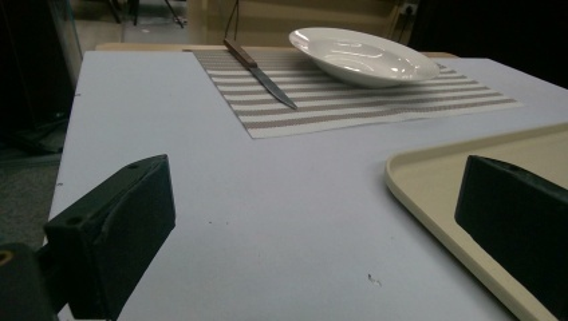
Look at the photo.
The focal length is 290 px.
### As seen in the photo, which lies farther from the camera: the point at (38, 42) or the point at (272, 256)?
The point at (38, 42) is more distant.

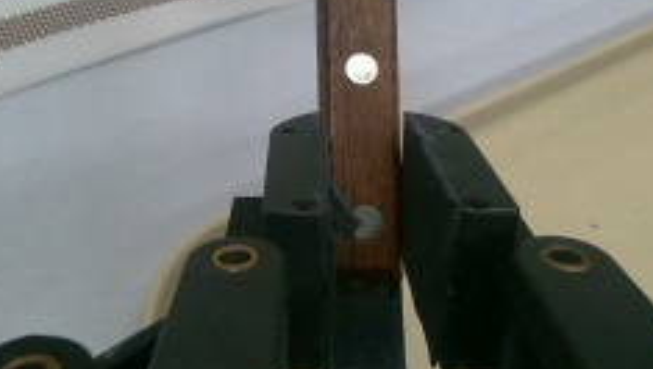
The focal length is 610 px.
### As seen in the photo, which lies farther from the camera: the point at (532, 331) or the point at (126, 259)?
The point at (126, 259) is more distant.

